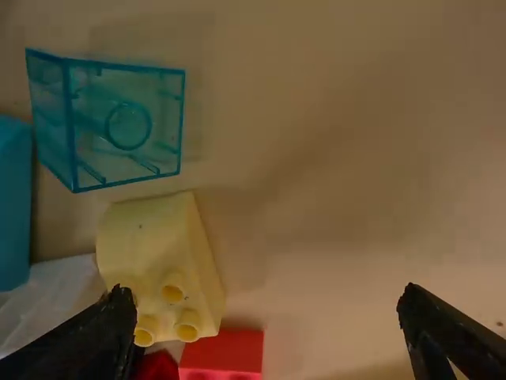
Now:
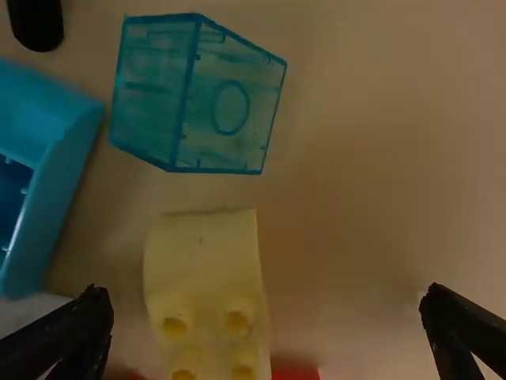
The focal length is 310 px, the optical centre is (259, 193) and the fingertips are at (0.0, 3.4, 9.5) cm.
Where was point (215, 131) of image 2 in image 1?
[118, 148]
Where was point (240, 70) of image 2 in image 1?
[132, 91]
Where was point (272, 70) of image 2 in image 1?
[168, 82]
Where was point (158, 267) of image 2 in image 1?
[109, 254]
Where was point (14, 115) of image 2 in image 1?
out of view
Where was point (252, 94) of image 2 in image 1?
[151, 108]
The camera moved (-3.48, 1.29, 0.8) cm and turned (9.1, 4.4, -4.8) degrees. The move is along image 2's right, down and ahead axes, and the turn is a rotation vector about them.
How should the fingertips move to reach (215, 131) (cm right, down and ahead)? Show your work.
In image 1: (118, 148)
Lens distortion: small
With the camera's turn undone = (118, 148) rotated by (-9.1, -4.4, 4.8) degrees = (93, 184)
Disparity in x = 93 - 215 = -122 px
Pixels from centre = 93 - 259 = -166 px
Depth = (focal length * move right - pixels from centre * move ahead) / disparity = (310 * (-3.48) - (-166) * 0.8) / (-122) = (-1078.8 - (-132.8)) / (-122) = -946 / (-122) = 7.8 cm
Right of the camera = (x - centre x) * depth / focal length = (215 - 259) * 7.8 / 310 = -1.1 cm
Down from the camera = (y - centre y) * depth / focal length = (131 - 193) * 7.8 / 310 = -1.6 cm
Offset = (right, down, depth) - fingertips = (-1.1, -1.6, 7.8) - (0.0, 3.4, 9.5) = (-1.1, -5.0, -1.7) cm
Between the fingers? no
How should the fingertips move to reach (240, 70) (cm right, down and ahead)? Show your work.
In image 1: (132, 91)
Lens distortion: small
With the camera's turn undone = (132, 91) rotated by (-9.1, -4.4, 4.8) degrees = (116, 130)
Disparity in x = 116 - 240 = -124 px
Pixels from centre = 116 - 259 = -143 px
Depth = (focal length * move right - pixels from centre * move ahead) / disparity = (310 * (-3.48) - (-143) * 0.8) / (-124) = (-1078.8 - (-114.4)) / (-124) = -964.4 / (-124) = 7.8 cm
Right of the camera = (x - centre x) * depth / focal length = (240 - 259) * 7.8 / 310 = -0.5 cm
Down from the camera = (y - centre y) * depth / focal length = (70 - 193) * 7.8 / 310 = -3.1 cm
Offset = (right, down, depth) - fingertips = (-0.5, -3.1, 7.8) - (0.0, 3.4, 9.5) = (-0.5, -6.5, -1.7) cm
Between the fingers? no
